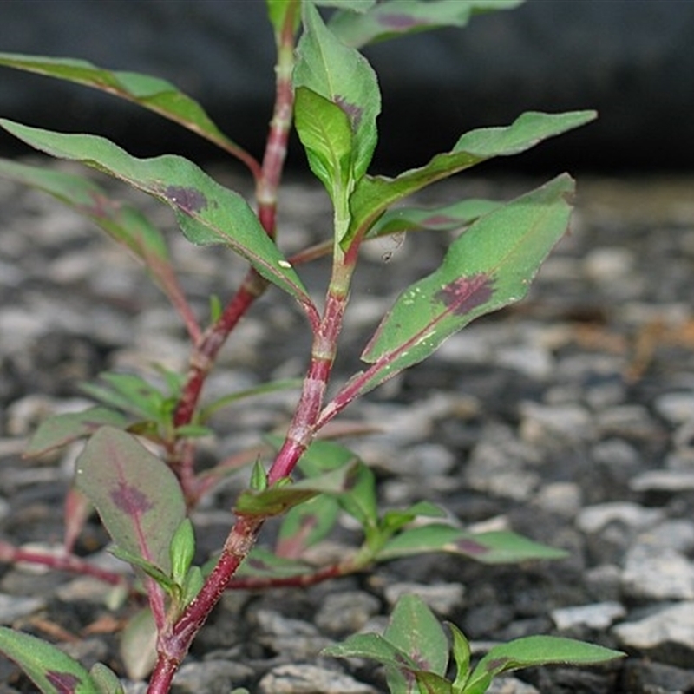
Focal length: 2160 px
1. How much distance lies between the green and purple leaf located at (465, 284) and the green leaf located at (456, 161), point to point?
0.9in.
2. Guess how far the green leaf located at (456, 161) is from the lens.
11.8in.
3. Need depth of the green and purple leaf located at (465, 284) from the camera.
12.3in.
